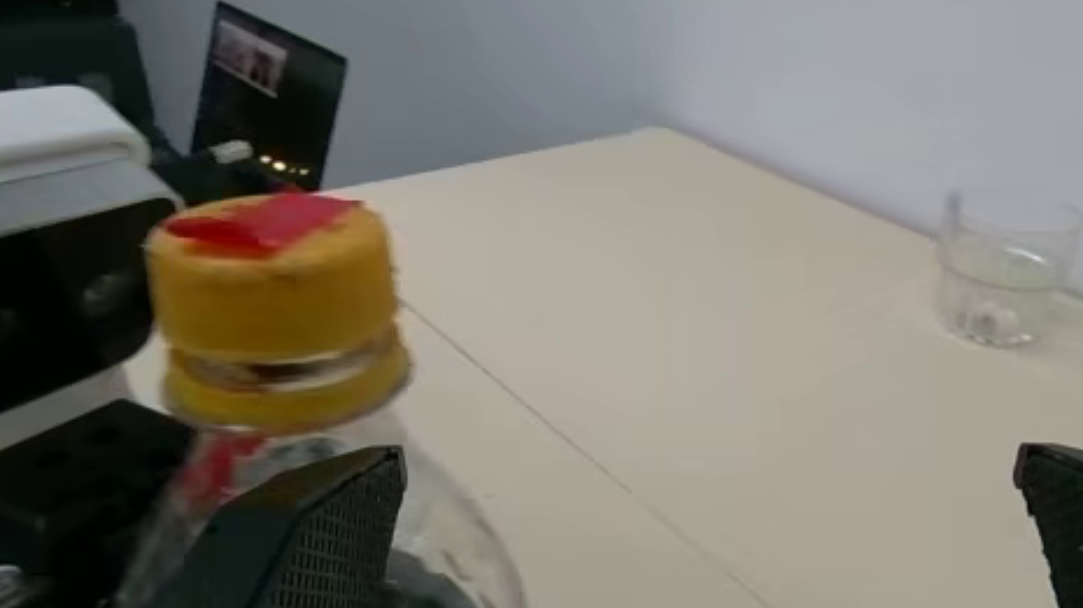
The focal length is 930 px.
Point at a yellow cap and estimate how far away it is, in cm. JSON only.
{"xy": [313, 299], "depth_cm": 10.4}
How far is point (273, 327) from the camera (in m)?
0.104
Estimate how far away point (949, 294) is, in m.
0.600
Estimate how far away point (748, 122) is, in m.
0.812
